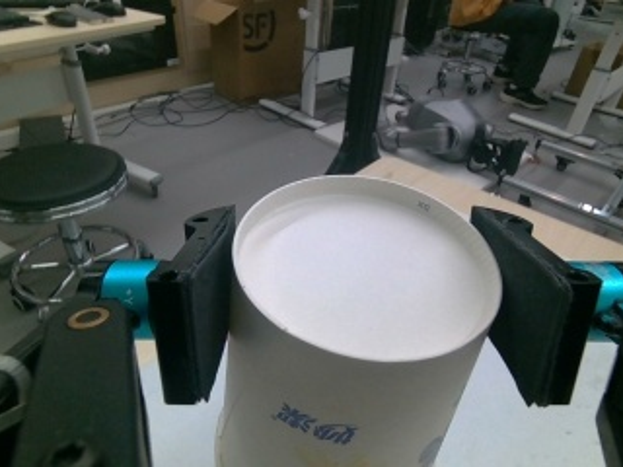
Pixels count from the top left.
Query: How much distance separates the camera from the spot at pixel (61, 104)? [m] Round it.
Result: Around 1.59 meters.
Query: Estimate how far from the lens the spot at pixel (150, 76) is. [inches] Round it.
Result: Around 95 inches.
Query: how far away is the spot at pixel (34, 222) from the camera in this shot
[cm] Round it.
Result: Around 88 centimeters.
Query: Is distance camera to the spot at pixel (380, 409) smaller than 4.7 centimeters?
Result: No.
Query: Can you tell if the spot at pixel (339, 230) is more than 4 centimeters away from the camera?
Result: Yes.
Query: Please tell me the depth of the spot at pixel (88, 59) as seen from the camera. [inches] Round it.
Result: Around 85 inches.
